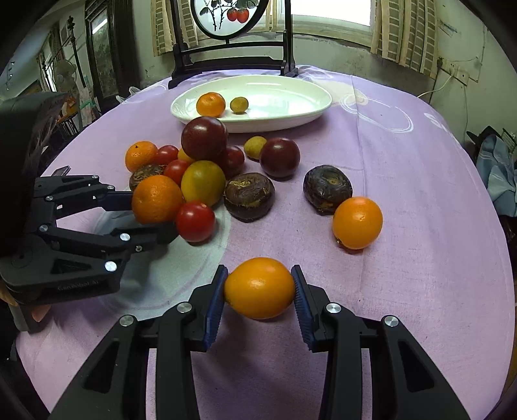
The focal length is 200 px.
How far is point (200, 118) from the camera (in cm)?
15.0
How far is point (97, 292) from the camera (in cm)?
7.7
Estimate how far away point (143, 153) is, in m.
0.19
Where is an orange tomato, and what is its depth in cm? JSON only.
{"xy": [259, 288], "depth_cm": 9.3}
